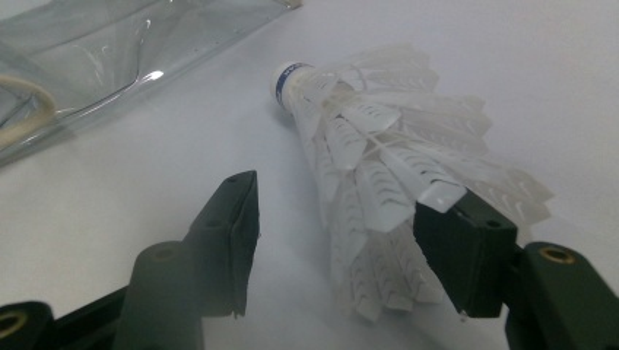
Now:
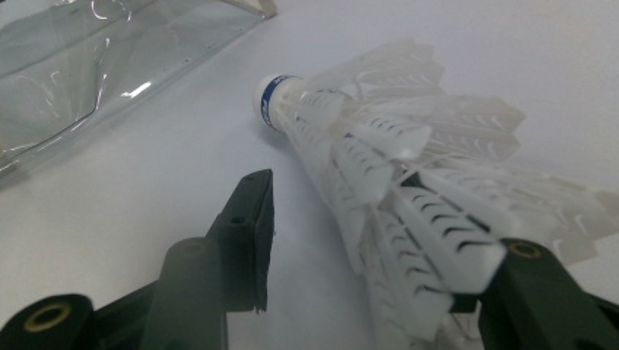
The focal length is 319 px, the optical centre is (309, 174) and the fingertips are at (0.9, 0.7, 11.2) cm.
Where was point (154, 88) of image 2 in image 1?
[186, 65]
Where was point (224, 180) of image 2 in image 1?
[236, 154]
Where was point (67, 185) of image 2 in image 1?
[108, 146]
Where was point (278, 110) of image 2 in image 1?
[290, 92]
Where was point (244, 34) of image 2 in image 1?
[270, 22]
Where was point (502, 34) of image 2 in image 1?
[508, 35]
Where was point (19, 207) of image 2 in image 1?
[65, 163]
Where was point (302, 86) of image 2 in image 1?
[312, 74]
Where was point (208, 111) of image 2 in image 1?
[232, 89]
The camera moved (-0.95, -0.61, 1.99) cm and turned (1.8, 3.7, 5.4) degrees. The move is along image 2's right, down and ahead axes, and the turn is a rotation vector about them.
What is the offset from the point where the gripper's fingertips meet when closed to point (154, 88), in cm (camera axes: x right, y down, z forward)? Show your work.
In image 1: (186, 65)
Lens distortion: small
Corrected for the turn = (186, 65) rotated by (-1.8, -3.7, -5.4) degrees = (154, 86)
Parallax in y = 86 - 88 = -2 px, too small to triangulate
Depth ≈ 19.2 cm
Right of the camera = (x - centre x) × depth / focal length = (154 - 309) × 19.2 / 319 = -9.3 cm
Down from the camera = (y - centre y) × depth / focal length = (88 - 174) × 19.2 / 319 = -5.2 cm
From the fingertips = (right, down, depth) - fingertips = (-9.3, -5.2, 19.2) - (0.9, 0.7, 11.2) = (-10.2, -5.9, 8.0) cm
If I closed now, would that point be between the fingertips? no
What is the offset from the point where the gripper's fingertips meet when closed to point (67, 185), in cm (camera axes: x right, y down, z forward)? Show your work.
In image 1: (108, 146)
Lens distortion: small, but the parallax is too slight for a reliable depth
Depth ≈ 15.4 cm
Right of the camera = (x - centre x) × depth / focal length = (67 - 309) × 15.4 / 319 = -11.7 cm
Down from the camera = (y - centre y) × depth / focal length = (185 - 174) × 15.4 / 319 = 0.5 cm
From the fingertips = (right, down, depth) - fingertips = (-11.7, 0.5, 15.4) - (0.9, 0.7, 11.2) = (-12.6, -0.2, 4.2) cm
If I closed now, would that point be between the fingertips? no
